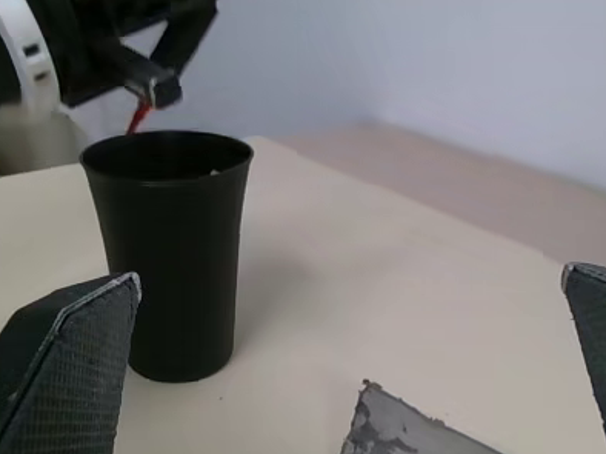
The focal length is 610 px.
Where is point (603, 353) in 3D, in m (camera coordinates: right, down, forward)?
(0.045, 0.019, 0.090)

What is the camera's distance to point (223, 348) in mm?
315

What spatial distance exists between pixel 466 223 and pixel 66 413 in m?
0.475

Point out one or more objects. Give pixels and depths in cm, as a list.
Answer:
- cup [171, 250]: 26.4 cm

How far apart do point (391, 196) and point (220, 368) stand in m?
0.310

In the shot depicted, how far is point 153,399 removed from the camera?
29.2cm

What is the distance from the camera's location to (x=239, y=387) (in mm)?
302

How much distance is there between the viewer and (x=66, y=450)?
69 mm

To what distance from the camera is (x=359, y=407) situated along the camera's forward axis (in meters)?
0.260

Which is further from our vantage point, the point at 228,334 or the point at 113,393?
the point at 228,334

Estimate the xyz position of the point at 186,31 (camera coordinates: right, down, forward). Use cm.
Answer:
(-4.8, -8.1, 25.3)

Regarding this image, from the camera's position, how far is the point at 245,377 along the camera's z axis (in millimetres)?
309

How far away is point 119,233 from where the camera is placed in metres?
0.257

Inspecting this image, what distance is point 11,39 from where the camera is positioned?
0.189 m

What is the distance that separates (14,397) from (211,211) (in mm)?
210

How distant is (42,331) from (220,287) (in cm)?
23.0
